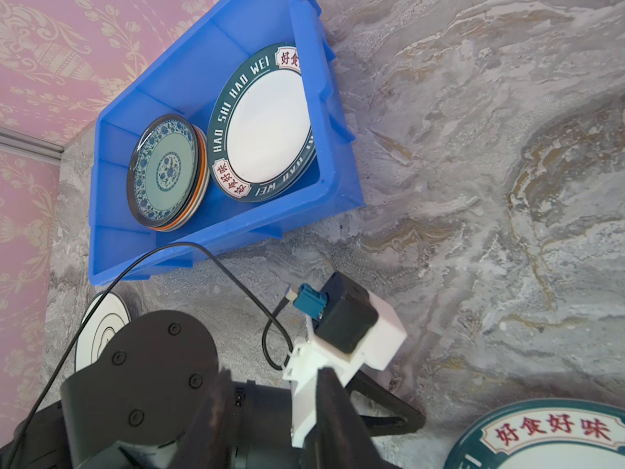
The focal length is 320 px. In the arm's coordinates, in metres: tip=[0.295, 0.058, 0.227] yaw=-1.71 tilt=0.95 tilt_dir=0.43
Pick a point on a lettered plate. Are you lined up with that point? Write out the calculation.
Lettered plate: at (545, 447)
Spot straight below the gripper: (269, 387)
Error right in the picture ≈ 0.062 m
Error up in the picture ≈ -0.061 m
Picture right, in the arm's axes = (cos(yaw), sin(yaw)) = (cos(-1.71), sin(-1.71)) = (-0.139, -0.990)
Picture up, in the arm's axes = (-sin(yaw), cos(yaw)) = (0.990, -0.139)
Move = error right · picture right + error up · picture up = 0.062 · (-0.139, -0.990) + (-0.061) · (0.990, -0.139) = (-0.069, -0.053) m
New position = tip + move = (0.295, 0.058) + (-0.069, -0.053) = (0.226, 0.005) m
Distance to move = √((-0.069)² + (-0.053)²) = 0.087 m
Lined up (within 0.02 m)? 0.087 ≥ 0.02, so no
